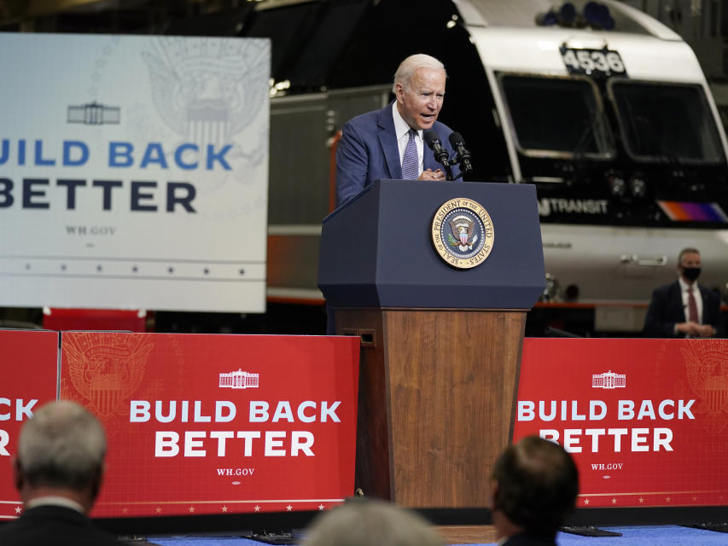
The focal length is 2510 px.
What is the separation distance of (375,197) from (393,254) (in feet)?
0.81

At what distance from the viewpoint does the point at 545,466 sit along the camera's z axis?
18.9 feet

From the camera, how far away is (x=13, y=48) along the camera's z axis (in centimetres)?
2093

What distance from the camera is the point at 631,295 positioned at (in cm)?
2339

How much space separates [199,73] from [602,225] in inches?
165

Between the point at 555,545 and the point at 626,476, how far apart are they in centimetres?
658

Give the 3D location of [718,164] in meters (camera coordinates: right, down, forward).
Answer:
(3.43, -1.05, 24.30)

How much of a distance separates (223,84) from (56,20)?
2246 cm

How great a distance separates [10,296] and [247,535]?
979cm

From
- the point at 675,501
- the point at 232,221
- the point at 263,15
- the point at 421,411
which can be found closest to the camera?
the point at 421,411

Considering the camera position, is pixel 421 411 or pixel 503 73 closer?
pixel 421 411

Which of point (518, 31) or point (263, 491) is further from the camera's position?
point (518, 31)

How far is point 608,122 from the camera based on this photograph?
23.9 metres

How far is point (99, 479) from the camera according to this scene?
5.41 m

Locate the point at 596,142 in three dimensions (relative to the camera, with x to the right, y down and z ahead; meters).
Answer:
(2.20, -1.23, 23.72)

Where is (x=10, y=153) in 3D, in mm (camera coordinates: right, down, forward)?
(-2951, -994, 20926)

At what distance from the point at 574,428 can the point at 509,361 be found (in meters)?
1.63

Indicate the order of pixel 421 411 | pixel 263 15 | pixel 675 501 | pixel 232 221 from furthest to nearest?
pixel 263 15 → pixel 232 221 → pixel 675 501 → pixel 421 411

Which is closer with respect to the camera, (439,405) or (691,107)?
(439,405)

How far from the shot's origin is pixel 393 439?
1049 centimetres

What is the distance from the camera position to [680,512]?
1261cm

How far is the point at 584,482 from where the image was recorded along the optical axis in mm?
12210

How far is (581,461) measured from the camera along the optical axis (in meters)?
12.2
